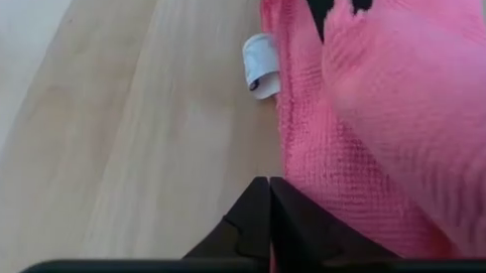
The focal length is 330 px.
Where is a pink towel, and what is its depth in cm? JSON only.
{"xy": [419, 128], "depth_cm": 7.4}
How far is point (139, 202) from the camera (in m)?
0.117
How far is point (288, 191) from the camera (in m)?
0.092
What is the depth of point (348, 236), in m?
0.066
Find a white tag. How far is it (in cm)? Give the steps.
Location: (260, 52)
Opposite edges: (257, 35), (265, 97)
Size in the image = √((265 - 257)² + (97 - 35)²) = 63 px
Real size ≈ 2.6 cm
Distance from the camera = focal length × real size / size in the image = 330 × 2.6 / 63 = 13.6 cm
